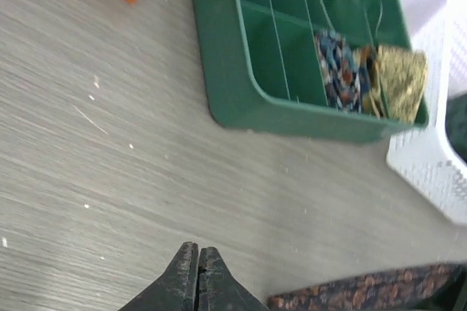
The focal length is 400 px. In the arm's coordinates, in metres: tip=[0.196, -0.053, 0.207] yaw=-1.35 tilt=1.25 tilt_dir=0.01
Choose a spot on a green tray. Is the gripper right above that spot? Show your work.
Green tray: at (259, 23)
Where the gripper would land: (64, 297)
Offset right in the image ≈ 0.154 m
Offset up in the image ≈ 0.288 m
Image right, in the arm's axes = (cos(yaw), sin(yaw)) = (cos(-1.35), sin(-1.35)) = (0.219, -0.976)
Image up, in the arm's axes = (-sin(yaw), cos(yaw)) = (0.976, 0.219)
Move = offset right · image right + offset up · image up = 0.154 · (0.219, -0.976) + 0.288 · (0.976, 0.219) = (0.315, -0.087) m
New position = tip + move = (0.196, -0.053) + (0.315, -0.087) = (0.511, -0.140) m
Length of the move = √(0.315² + (-0.087)²) = 0.327 m
Lined up (within 0.02 m)? 0.327 ≥ 0.02, so no
